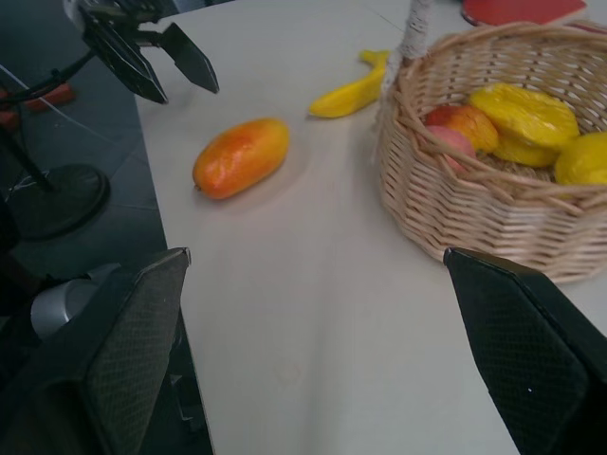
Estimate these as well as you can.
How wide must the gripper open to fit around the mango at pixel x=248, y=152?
Around 5.5 cm.
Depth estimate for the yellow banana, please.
Around 40.8 cm.
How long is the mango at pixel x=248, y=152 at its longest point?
Around 10.5 cm.
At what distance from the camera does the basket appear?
Around 23.6 cm.
